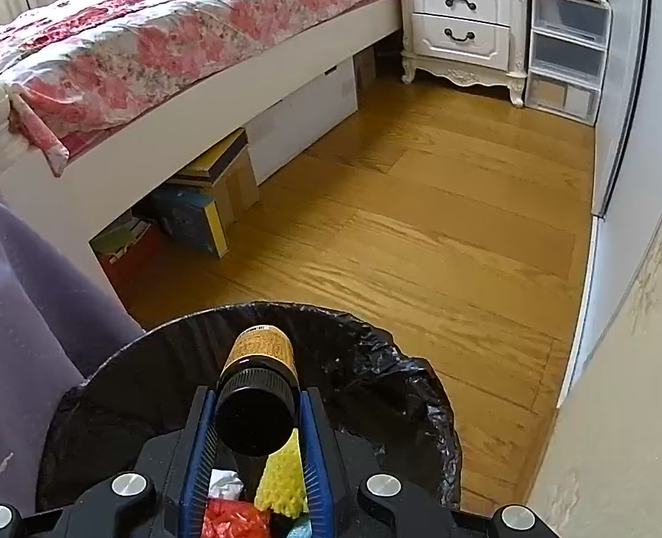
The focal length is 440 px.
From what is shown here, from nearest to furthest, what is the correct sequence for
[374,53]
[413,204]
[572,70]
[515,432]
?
[515,432] → [413,204] → [572,70] → [374,53]

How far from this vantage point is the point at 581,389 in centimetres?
54.4

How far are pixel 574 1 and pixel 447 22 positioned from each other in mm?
535

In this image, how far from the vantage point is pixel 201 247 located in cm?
106.5

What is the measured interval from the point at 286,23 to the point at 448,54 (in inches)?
32.75

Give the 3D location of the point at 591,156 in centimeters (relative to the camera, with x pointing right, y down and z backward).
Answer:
(93.0, -39.7, -133.3)

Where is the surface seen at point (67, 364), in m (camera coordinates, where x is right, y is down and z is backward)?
(-0.197, 0.071, -0.287)

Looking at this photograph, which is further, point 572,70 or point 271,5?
point 572,70

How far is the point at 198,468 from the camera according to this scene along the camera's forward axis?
0.080 m

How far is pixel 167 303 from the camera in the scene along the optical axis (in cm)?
96.0

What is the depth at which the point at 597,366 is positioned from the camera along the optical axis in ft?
1.638

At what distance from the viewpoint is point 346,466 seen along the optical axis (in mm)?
84

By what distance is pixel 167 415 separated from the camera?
32.7 centimetres

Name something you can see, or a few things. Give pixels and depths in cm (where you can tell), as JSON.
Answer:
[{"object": "wooden floor", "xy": [402, 232], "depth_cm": 109.3}, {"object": "yellow foam net", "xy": [283, 480]}, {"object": "orange wad", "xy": [233, 537], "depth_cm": 25.7}, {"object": "small brown bottle", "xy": [258, 397], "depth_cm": 10.3}, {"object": "black-lined trash bin", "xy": [430, 404], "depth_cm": 26.0}]

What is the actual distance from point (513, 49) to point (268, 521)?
1.742 m

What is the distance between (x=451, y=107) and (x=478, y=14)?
15.78 inches

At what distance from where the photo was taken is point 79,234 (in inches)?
27.60

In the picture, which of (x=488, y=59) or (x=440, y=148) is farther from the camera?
(x=488, y=59)
